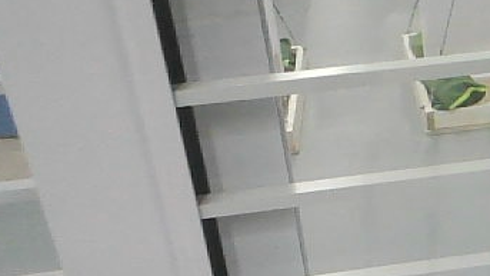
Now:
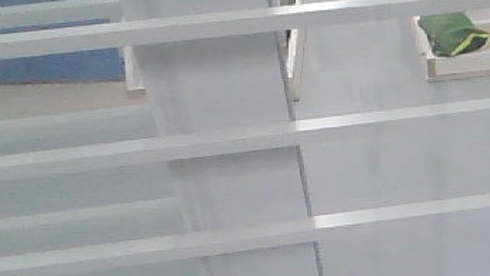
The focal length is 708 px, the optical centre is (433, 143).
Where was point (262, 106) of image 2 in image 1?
[261, 168]
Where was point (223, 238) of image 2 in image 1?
out of view
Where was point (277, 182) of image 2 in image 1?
[275, 243]
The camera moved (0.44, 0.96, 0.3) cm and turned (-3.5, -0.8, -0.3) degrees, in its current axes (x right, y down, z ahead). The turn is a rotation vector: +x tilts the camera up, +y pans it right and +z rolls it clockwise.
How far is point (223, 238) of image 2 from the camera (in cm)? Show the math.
In image 1: out of view, so can't triangulate
Depth ~ 42.9 cm
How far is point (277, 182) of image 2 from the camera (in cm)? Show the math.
In image 1: (275, 243)
Lens distortion: small
Without the rotation = (275, 243) rotated by (3.5, 0.8, 0.3) degrees = (286, 198)
Shift in y = 198 - 182 = 16 px
Pixels from centre = 198 - 143 = 55 px
Depth = (focal length * move down - pixels from centre * move ahead) / shift = (708 * 0.96 - 55 * 0.3) / 16 = (679.68 - 16.5) / 16 = 663.18 / 16 = 41.4 cm
